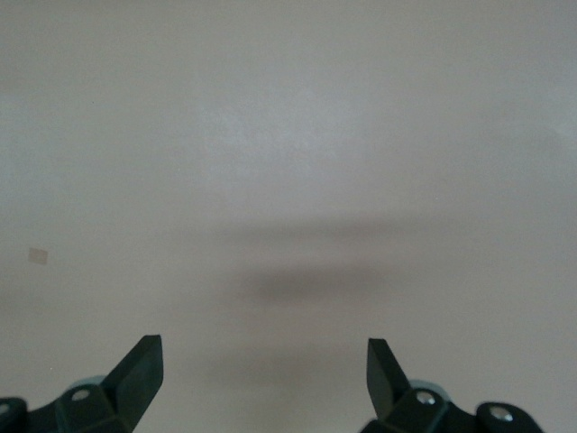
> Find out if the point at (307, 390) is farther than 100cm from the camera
Nope
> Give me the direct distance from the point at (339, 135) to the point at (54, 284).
51.7cm
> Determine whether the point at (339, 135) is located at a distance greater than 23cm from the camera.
Yep
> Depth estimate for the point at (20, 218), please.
55.1cm
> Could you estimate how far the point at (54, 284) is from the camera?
56.4cm
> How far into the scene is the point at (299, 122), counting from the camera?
53.0cm
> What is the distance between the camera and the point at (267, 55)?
51.8cm
